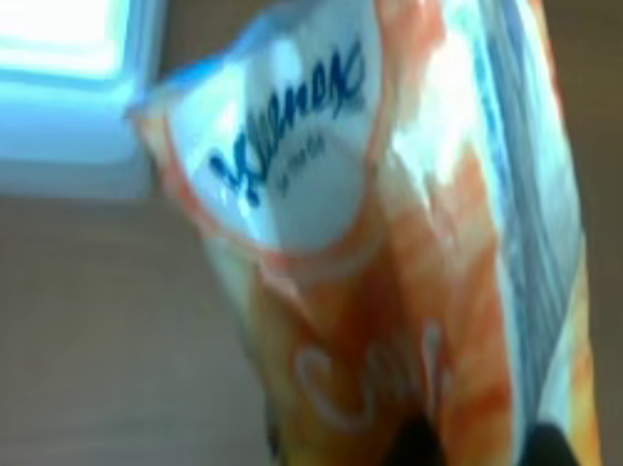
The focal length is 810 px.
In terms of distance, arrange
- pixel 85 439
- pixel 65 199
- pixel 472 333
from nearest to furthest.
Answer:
pixel 472 333 < pixel 85 439 < pixel 65 199

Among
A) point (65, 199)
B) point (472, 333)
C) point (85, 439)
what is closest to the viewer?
point (472, 333)

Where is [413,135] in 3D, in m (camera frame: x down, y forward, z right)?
(-0.010, 0.083, 0.011)

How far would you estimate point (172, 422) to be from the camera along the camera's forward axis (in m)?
0.366

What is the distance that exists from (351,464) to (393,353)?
0.052 feet

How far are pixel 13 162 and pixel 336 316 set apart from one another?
33.7 cm

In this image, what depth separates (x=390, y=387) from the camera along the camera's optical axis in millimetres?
90

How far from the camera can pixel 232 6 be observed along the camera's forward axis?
43.6 centimetres

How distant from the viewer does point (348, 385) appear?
3.70 inches

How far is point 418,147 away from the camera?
0.273 feet

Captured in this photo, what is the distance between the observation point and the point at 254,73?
0.095 metres

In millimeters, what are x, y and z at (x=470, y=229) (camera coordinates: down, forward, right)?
(0, 83, 16)

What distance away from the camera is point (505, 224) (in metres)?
0.084

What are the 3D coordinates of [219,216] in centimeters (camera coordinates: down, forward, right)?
(-0.2, 9.8, -1.0)

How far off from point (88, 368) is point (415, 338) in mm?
307

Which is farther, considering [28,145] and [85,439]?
[28,145]

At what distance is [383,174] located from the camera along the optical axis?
3.34 inches

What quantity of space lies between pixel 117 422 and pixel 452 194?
1.008 feet

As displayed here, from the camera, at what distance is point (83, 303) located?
0.380 m

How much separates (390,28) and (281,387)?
0.145ft

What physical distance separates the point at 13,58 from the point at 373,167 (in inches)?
11.83

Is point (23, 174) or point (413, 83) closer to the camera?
point (413, 83)

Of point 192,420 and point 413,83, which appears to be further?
point 192,420
